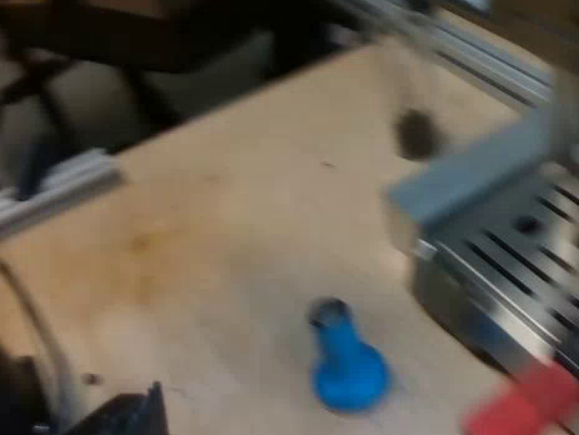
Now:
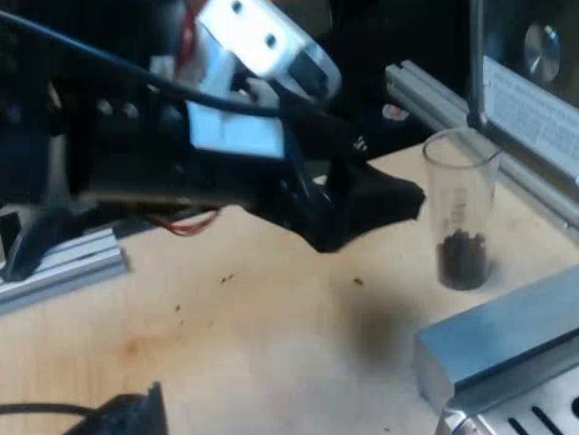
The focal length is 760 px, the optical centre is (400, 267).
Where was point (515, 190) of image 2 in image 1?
[456, 69]
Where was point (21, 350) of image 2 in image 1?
[43, 258]
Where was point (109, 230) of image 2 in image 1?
[98, 150]
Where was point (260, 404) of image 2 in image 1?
[259, 271]
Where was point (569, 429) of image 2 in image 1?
[513, 241]
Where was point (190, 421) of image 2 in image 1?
[203, 292]
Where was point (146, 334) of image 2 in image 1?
[150, 231]
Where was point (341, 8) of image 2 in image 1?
out of view
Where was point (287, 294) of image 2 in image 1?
[267, 183]
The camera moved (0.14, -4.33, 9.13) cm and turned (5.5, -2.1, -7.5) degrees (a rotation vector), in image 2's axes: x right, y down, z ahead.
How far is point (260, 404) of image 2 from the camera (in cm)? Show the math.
In image 1: (259, 271)
Lens distortion: small
Corrected for the turn = (259, 271) rotated by (-5.5, 2.1, 7.5) degrees = (283, 327)
Shift in y = 327 − 404 = -77 px
Pixels from centre = 327 − 267 = 60 px
Depth = (focal length × move down − pixels from centre × move ahead) / shift = (760 × (-4.33) − 60 × 9.13) / (-77) = (-3290.8 − 547.8) / (-77) = -3838.6 / (-77) = 49.9 cm
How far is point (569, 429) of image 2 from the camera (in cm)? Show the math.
In image 1: (513, 241)
Lens distortion: small
Corrected for the turn = (513, 241) rotated by (-5.5, 2.1, 7.5) degrees = (540, 331)
Shift in y = 331 − 429 = -98 px
Pixels from centre = 331 − 267 = 64 px
Depth = (focal length × move down − pixels from centre × move ahead) / shift = (760 × (-4.33) − 64 × 9.13) / (-98) = (-3290.8 − 584.32) / (-98) = -3875.12 / (-98) = 39.5 cm
